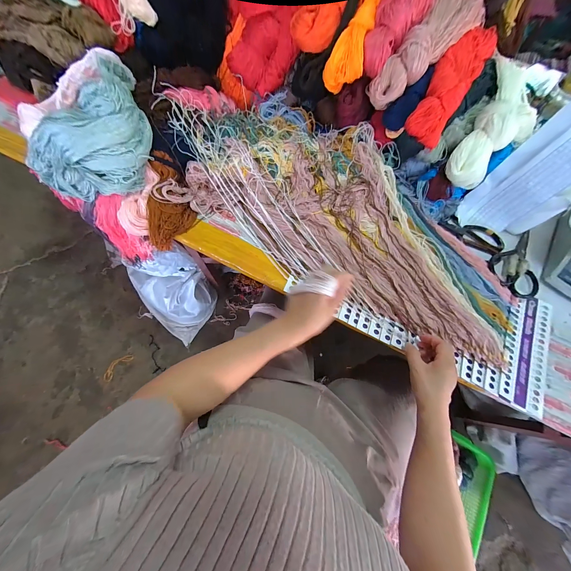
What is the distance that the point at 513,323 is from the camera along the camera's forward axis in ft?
1.627

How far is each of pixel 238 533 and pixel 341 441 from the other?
294mm

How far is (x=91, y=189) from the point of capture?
49.0 centimetres

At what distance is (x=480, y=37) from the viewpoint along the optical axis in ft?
1.612

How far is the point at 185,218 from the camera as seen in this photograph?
0.539 metres

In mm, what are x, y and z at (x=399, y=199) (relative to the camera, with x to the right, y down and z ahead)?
(244, -185, 525)

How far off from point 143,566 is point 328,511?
16.8 centimetres

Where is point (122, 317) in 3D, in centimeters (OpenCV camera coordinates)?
(-72.4, 14.2, 108.8)

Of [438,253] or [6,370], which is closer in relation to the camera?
[438,253]

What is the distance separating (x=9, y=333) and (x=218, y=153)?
4.119ft

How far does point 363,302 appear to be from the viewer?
48.5 cm

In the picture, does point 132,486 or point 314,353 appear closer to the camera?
point 132,486

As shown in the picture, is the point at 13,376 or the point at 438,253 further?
the point at 13,376

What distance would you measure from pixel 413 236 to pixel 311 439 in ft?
1.413

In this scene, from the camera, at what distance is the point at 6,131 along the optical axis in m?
0.662

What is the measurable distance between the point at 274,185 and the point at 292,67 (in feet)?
0.791

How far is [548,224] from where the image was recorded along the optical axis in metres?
0.633

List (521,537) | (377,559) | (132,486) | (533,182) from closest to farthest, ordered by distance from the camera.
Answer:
1. (132,486)
2. (377,559)
3. (533,182)
4. (521,537)

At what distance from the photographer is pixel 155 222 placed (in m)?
0.512

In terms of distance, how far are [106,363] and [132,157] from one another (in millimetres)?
912

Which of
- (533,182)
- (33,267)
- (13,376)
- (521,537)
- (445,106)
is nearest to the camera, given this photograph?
(445,106)

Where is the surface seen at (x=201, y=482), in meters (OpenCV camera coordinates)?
(-0.065, 0.153, 0.189)

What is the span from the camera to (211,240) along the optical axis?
53.8 cm
